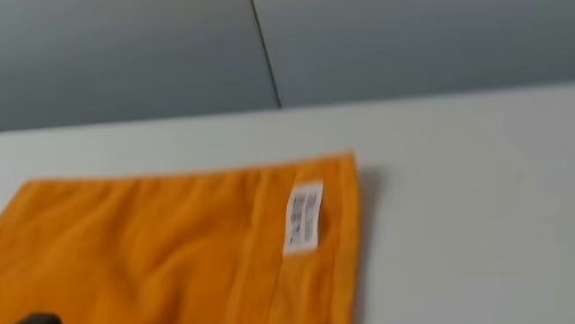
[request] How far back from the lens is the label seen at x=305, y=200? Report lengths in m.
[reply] Looking through the camera, the label seen at x=305, y=200 is about 0.573m away.
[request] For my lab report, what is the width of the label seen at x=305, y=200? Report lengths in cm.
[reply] The true width of the label seen at x=305, y=200 is 2.6cm.
